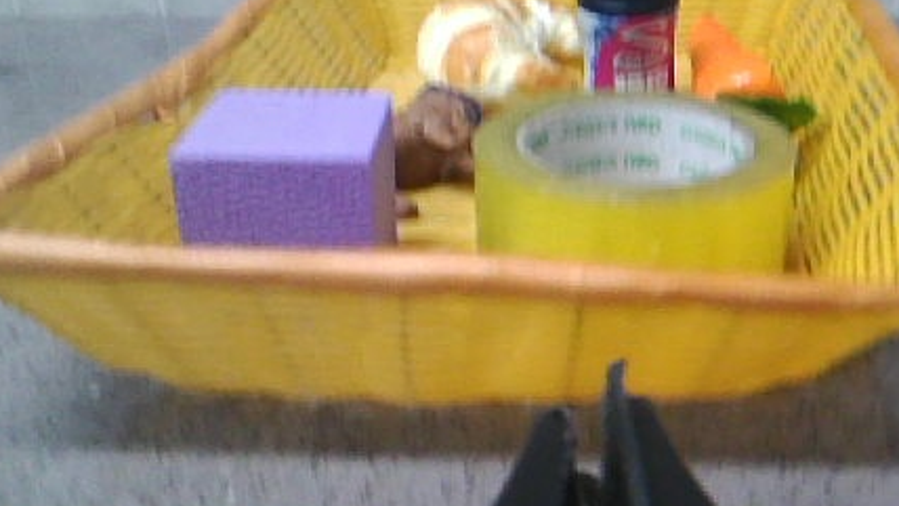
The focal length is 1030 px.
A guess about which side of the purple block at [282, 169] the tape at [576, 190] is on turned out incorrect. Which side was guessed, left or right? left
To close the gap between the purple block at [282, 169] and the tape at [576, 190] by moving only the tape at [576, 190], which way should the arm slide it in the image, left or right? left
